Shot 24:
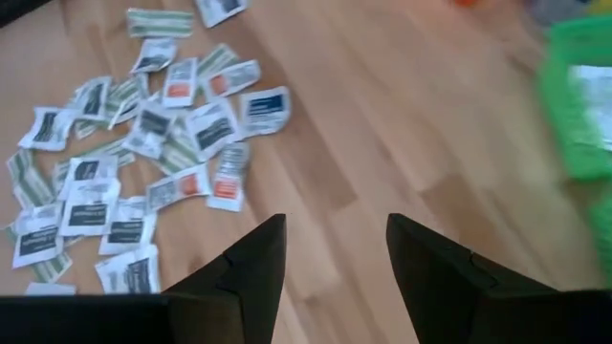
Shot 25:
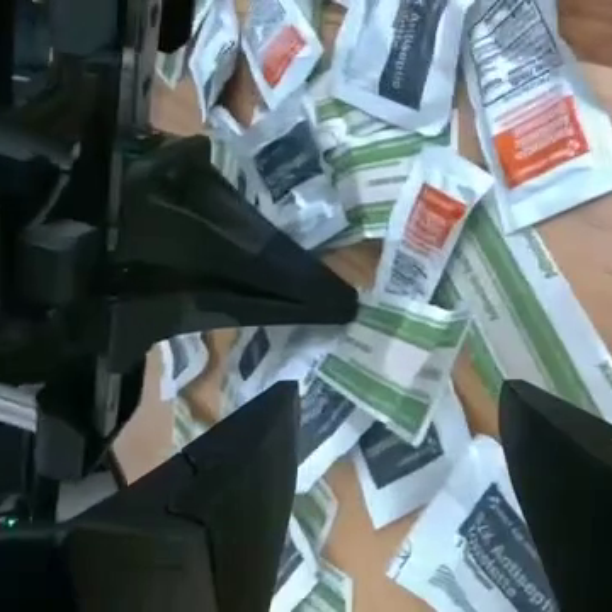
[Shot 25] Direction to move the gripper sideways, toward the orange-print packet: right.
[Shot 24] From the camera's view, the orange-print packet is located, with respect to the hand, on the left.
